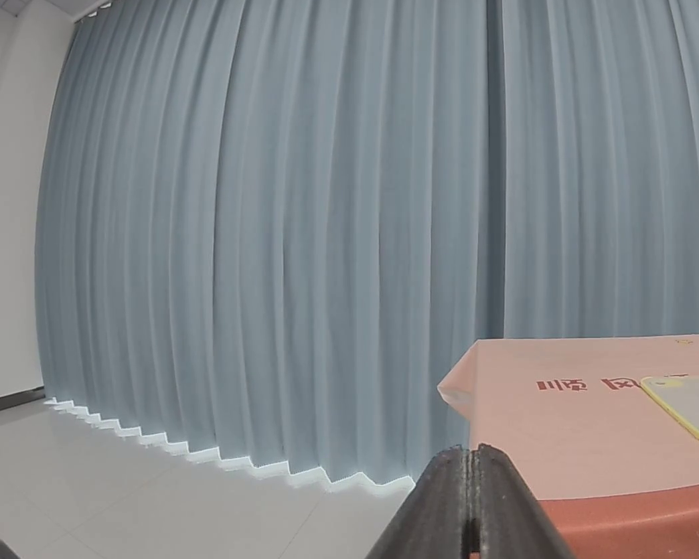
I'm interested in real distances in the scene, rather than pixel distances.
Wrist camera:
What is the direct line distance between the spot at pixel <410, 98> and the spot at pixel <233, 205>?
0.87 m
Of the two, the spot at pixel <349, 525> and the spot at pixel <233, 205>, which one is farther back?
The spot at pixel <233, 205>
between the spot at pixel <358, 130> and the spot at pixel <486, 164> which is further from camera
The spot at pixel <358, 130>
How far would I have to move to get from the spot at pixel <486, 164> to the spot at pixel <430, 324> in a straight line?
0.62 m
